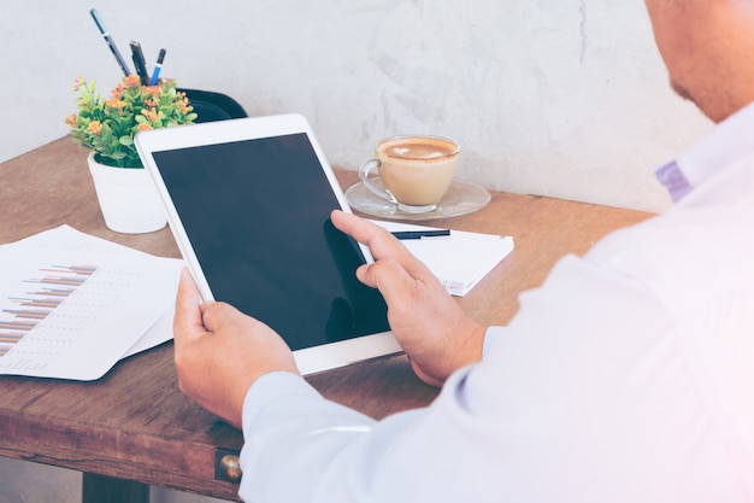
From end to end, how long is the white flower pot? Use meters. Roughly is fine.
Answer: close to 0.1 m
How long is the tablet, as best you can tell? Use meters. Roughly is fine.
Answer: Roughly 0.3 m at its longest.
In this image, is the tablet narrower than 0.1 m?
Answer: No.
Taking depth into account, what's the distance between the white saucer seen at 443,210 and the paper document seen at 110,247? Use meters. Roughly is fine.
Answer: That's roughly 0.4 m.
